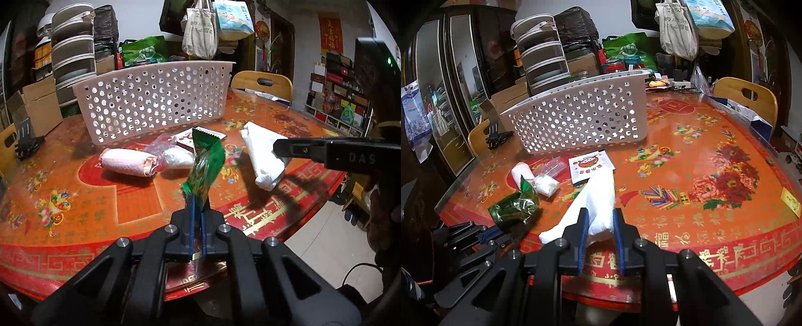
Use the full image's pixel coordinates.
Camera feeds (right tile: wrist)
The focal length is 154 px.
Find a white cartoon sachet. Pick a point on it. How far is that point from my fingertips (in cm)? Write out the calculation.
Where the fingertips would meet: at (600, 215), depth ~ 12.9 cm
White cartoon sachet: at (589, 165), depth ~ 23.9 cm
Forward = object depth - fingertip depth = 23.9 - 12.9 = 11.0 cm
Right of the fingertips ~ -1.8 cm
Down from the fingertips ~ -4.7 cm
Straight-line distance = sqrt(forward**2 + right**2 + down**2) = sqrt(11.0**2 + (-1.8)**2 + (-4.7)**2) = 12.1 cm
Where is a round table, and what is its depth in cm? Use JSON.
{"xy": [701, 175], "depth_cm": 17.8}
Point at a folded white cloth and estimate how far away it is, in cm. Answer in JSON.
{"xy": [596, 201], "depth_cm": 13.0}
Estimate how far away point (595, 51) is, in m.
0.927
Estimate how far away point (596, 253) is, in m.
0.138
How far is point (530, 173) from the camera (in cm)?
23.5
